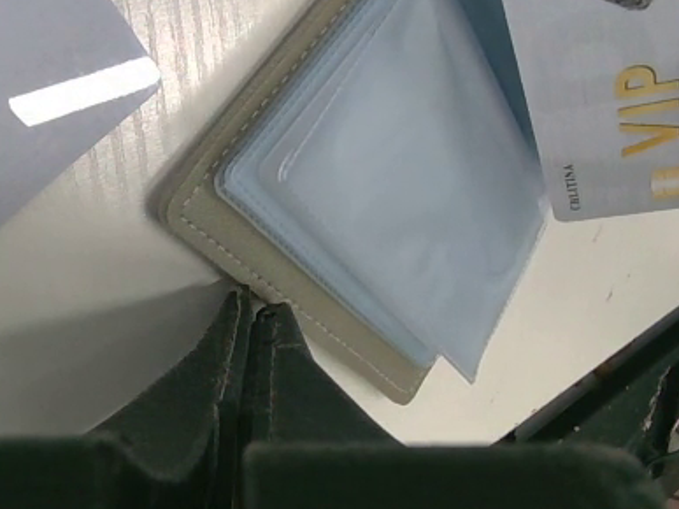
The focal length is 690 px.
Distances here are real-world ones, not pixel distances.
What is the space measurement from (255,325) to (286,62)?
0.051 m

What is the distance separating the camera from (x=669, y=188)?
0.162 meters

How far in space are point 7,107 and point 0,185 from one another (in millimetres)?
13

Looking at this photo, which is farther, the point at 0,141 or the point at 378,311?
the point at 378,311

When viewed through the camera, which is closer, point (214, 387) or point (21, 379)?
point (214, 387)

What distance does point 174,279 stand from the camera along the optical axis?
0.137 meters

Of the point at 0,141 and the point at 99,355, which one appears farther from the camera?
the point at 99,355

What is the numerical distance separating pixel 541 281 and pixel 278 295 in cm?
11.4

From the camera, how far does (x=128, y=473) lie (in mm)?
39

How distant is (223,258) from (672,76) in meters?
0.096

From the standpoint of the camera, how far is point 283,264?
5.70 inches

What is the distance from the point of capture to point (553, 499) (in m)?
0.033

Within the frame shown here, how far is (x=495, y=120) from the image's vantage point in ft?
0.546

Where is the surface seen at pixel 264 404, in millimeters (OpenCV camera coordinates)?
(-10, 19, 89)

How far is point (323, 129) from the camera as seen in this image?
137mm

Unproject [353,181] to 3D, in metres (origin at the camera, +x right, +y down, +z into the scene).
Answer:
(0.003, -0.016, 0.146)

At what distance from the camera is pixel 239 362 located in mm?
105
